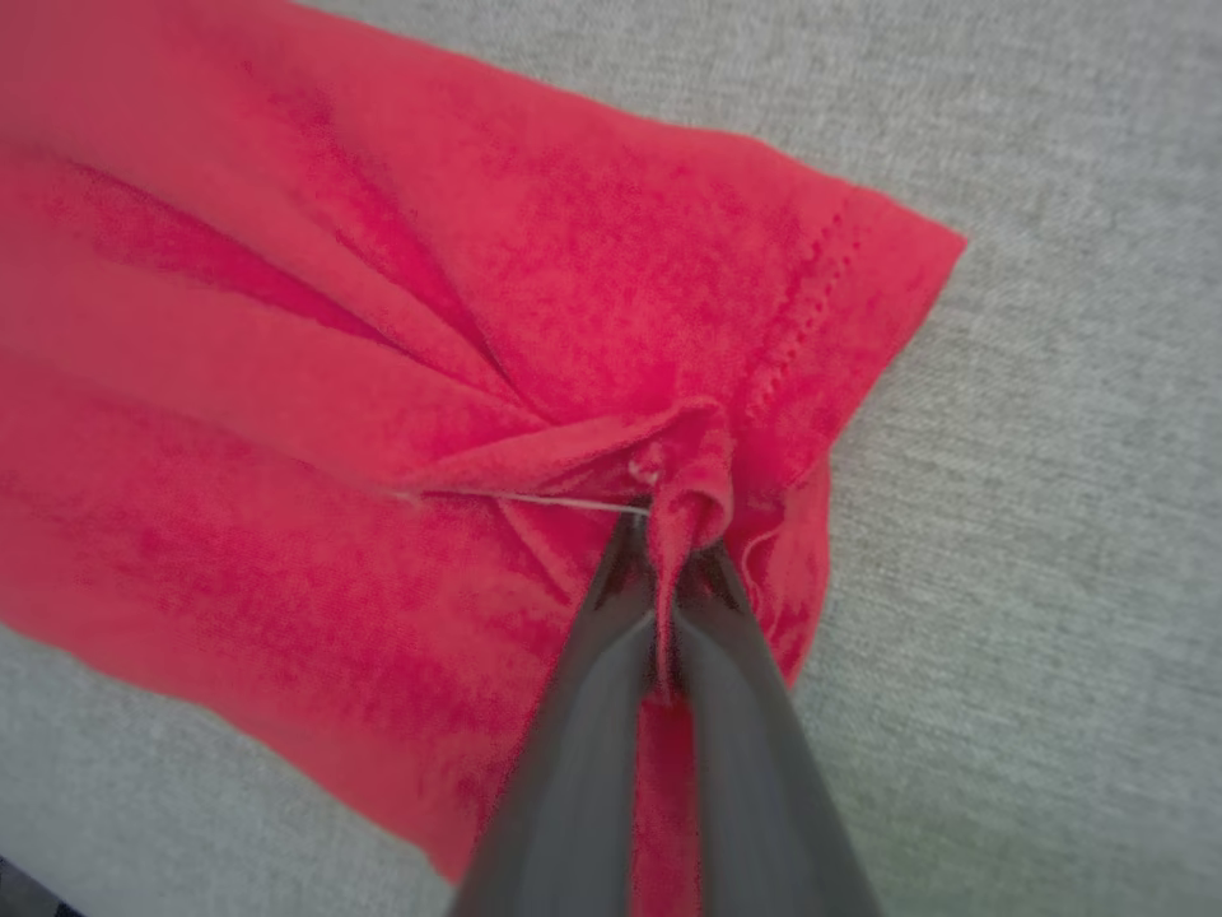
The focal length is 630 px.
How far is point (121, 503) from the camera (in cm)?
12.5
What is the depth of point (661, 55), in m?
0.110
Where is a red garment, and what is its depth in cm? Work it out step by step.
Location: (293, 284)
Edges: (176, 694), (426, 46)
Size in the image = sqrt((426 - 176)**2 + (694 - 46)**2) = 695 px
True size ~ 13.1 cm
Distance = focal length * true size / size in the image = 630 * 13.1 / 695 = 11.9 cm
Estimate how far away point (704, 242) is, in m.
0.097
